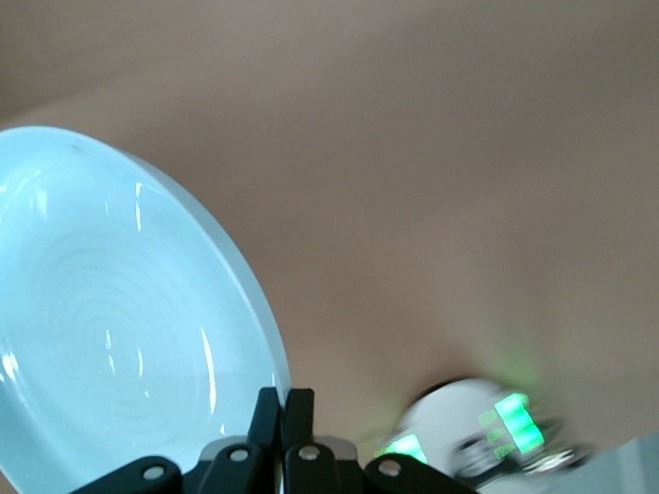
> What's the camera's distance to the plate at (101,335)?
Around 0.184 m.
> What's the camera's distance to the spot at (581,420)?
Around 0.731 m.
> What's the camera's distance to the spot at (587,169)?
Around 0.559 m.
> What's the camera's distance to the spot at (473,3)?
Around 0.465 m.
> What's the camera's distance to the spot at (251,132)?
Around 0.483 m.
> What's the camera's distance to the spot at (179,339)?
Around 0.171 m.
